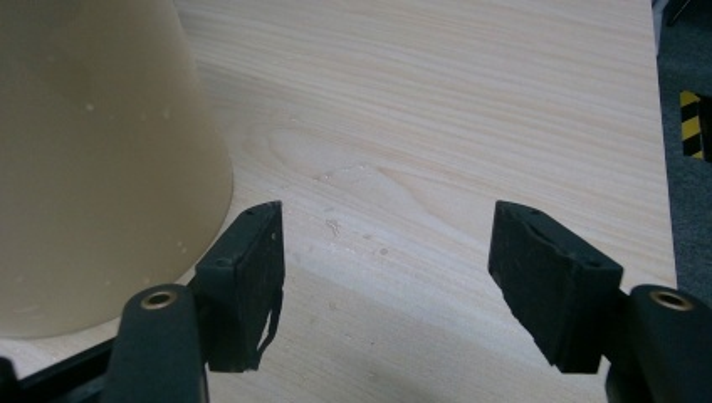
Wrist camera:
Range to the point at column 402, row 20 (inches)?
Approximately 12 in.
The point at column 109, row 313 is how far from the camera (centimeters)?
That's 14 cm.
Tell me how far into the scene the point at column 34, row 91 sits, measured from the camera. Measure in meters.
Approximately 0.08 m.
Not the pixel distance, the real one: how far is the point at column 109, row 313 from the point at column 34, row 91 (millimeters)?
I'd say 98 mm.
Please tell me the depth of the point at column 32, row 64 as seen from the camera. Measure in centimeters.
8 cm or so.
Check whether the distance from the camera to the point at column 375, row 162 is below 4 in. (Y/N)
N.
